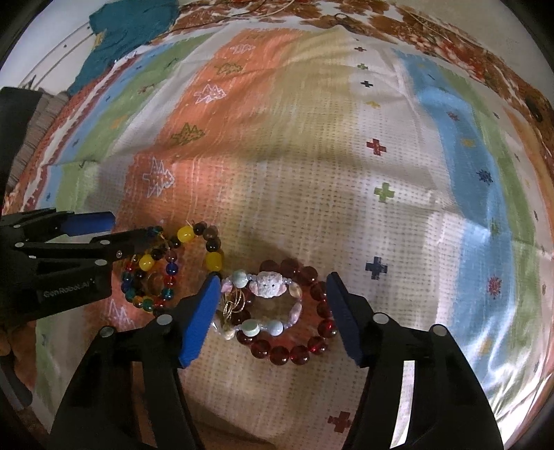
Looking at this photo, what's the depth of the patterned cloth at (312, 208)? Give it in inches. No need to be exact. Number only. Answer: 6
Looking at this photo, what's the depth of the spot at pixel (280, 66)? Give it in inches. No need to be exact. Number only. Answer: 9
Looking at this photo, what's the depth of the spot at pixel (260, 275)? Give it in inches. No need to be exact. Number only. Answer: 5
Looking at this photo, what's the depth of the spot at pixel (322, 177)? Give it in inches. No need to be exact. Number only. Answer: 6
